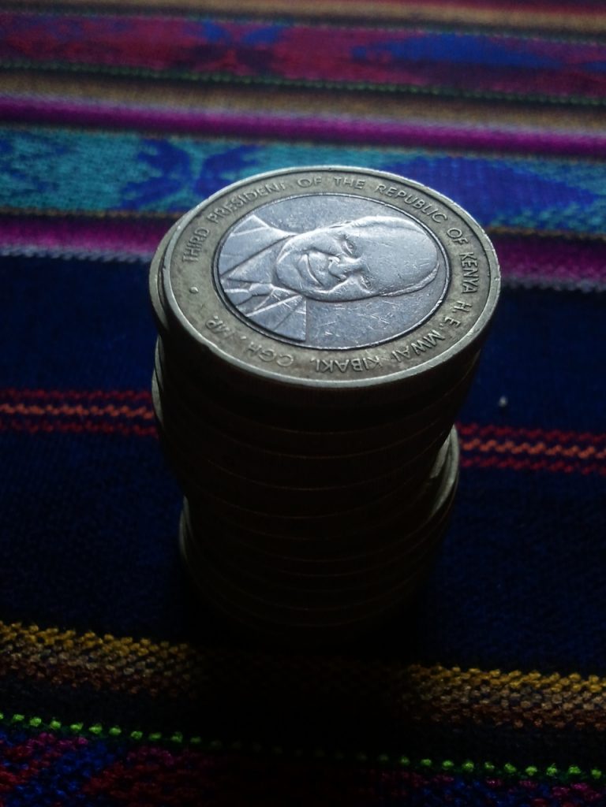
<question>How far into the scene is the top coin at (330, 277), counting from the camera? Answer in cm.</question>
<answer>10.3 centimetres.</answer>
<question>Can u tell how long the top coin at (330, 277) is
Answer in cm.</question>
<answer>around 2.8 centimetres</answer>
<question>Longest side of the coin rim at (323, 351) — how long? Answer in cm.</question>
<answer>Around 2.7 centimetres, longest side.</answer>
